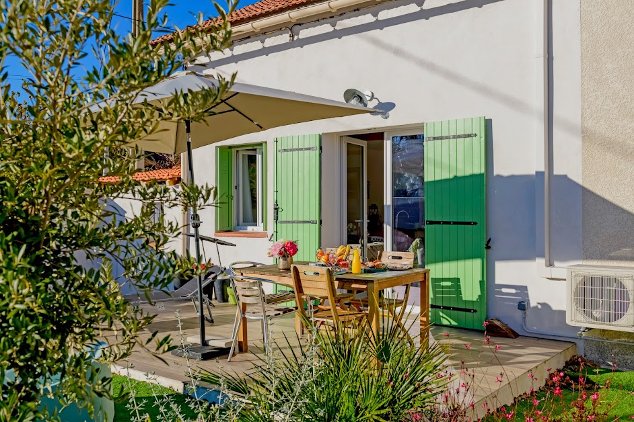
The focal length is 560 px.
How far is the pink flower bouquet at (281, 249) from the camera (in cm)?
540.2
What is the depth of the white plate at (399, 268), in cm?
532.4
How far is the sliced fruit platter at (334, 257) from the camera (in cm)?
528.9
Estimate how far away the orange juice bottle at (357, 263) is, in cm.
493.8
